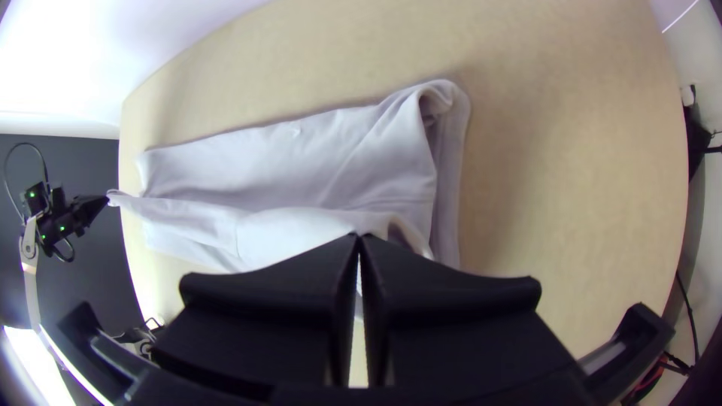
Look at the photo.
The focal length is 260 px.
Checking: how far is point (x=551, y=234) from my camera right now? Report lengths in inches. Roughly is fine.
7 inches.
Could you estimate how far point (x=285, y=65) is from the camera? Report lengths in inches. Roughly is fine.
11 inches.
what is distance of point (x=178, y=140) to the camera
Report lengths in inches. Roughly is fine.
14 inches.
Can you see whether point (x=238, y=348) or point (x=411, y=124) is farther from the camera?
Point (x=411, y=124).
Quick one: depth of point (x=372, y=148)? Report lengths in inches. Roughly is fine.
8 inches.
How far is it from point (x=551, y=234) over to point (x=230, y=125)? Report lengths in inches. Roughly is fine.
15 inches.
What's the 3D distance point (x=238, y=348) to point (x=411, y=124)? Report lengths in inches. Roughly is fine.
7 inches.
